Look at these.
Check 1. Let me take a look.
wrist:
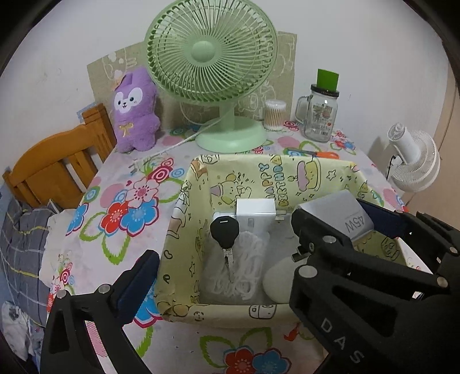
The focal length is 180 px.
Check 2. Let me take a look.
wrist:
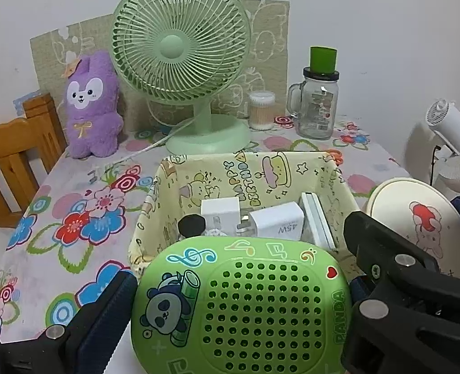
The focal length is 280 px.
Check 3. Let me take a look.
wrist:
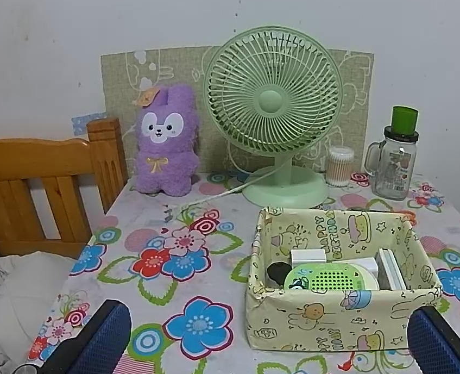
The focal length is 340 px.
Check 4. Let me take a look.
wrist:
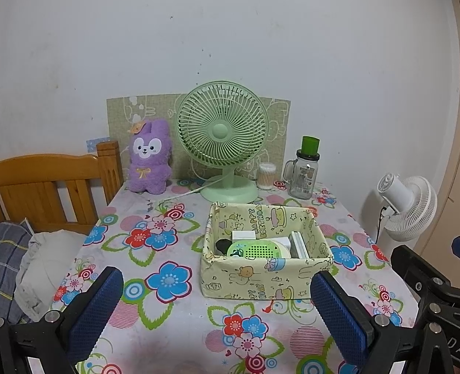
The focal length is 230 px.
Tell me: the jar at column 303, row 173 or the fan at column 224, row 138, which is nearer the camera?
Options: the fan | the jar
the fan
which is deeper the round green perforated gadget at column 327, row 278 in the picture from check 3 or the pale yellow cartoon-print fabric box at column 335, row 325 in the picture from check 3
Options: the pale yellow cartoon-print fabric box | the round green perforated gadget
the round green perforated gadget
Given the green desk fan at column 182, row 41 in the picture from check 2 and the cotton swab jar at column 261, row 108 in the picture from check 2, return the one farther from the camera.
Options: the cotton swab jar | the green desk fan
the cotton swab jar
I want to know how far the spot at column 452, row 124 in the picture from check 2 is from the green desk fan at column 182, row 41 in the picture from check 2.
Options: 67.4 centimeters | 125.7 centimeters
67.4 centimeters
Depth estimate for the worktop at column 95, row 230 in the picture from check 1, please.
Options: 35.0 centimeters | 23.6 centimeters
23.6 centimeters
